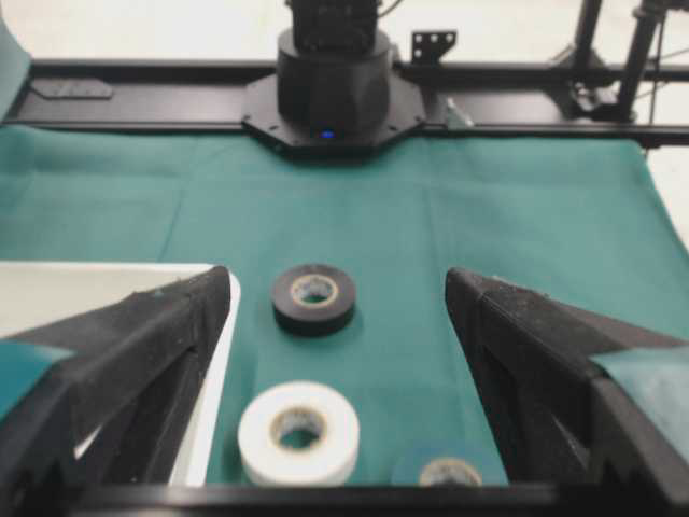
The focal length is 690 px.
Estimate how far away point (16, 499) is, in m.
0.084
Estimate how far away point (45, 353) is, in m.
0.099
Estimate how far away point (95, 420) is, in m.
0.092
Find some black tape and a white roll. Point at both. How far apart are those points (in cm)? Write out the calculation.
Black tape: at (314, 296), depth ≈ 55.5 cm
White roll: at (293, 406), depth ≈ 45.4 cm
Offset in the image plane ≈ 6.8 cm
Depth offset = 55.5 − 45.4 = 10.1 cm
Distance = √(offset in the image plane² + depth offset²) = √(6.8² + 10.1²) = 12.2 cm
